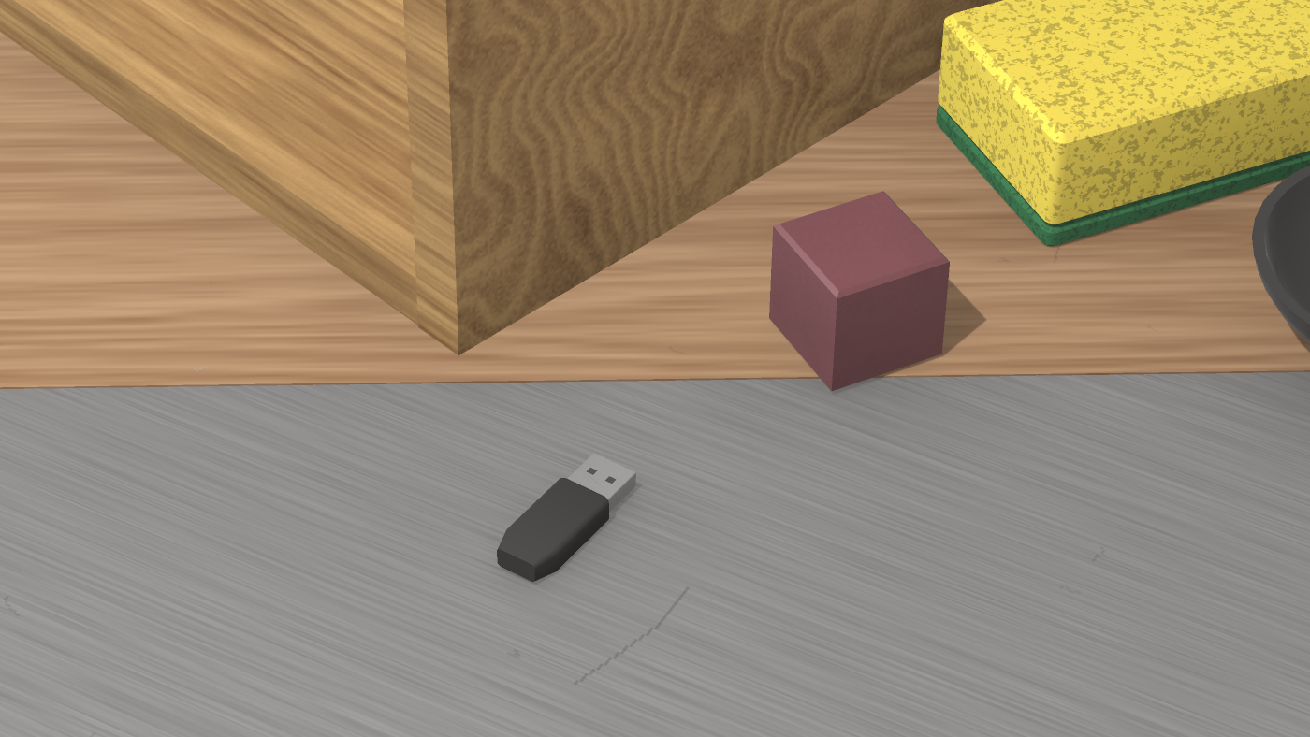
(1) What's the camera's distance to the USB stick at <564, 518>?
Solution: The picture puts the USB stick at <564, 518> at a depth of 76.0 centimeters.
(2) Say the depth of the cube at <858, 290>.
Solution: The distance from the camera to the cube at <858, 290> comes out to 78.6 centimeters.
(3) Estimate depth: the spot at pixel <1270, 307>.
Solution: Seen from the camera, the spot at pixel <1270, 307> lies at a depth of 83.0 centimeters.
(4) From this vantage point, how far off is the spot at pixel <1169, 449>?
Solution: The spot at pixel <1169, 449> lies at roughly 79.1 centimeters from the camera.
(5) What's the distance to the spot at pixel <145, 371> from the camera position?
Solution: The spot at pixel <145, 371> has a depth from the camera of 80.7 centimeters.
